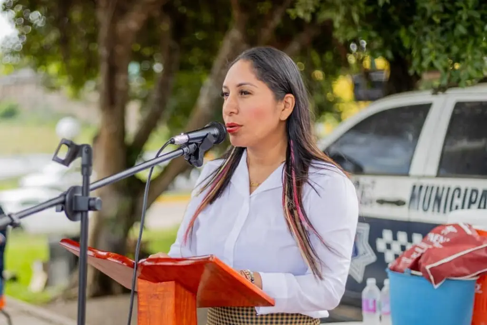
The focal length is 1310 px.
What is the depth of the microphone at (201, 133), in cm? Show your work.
Edges: (171, 138), (225, 137)
Real size across the line of sight ≈ 17.3 cm
Size in pixels = sqrt((225 - 171)^2 + (138 - 137)^2) = 54 px
Distance = focal length * real size / size in pixels = 1310 * 17.3 / 54 = 419.7 cm
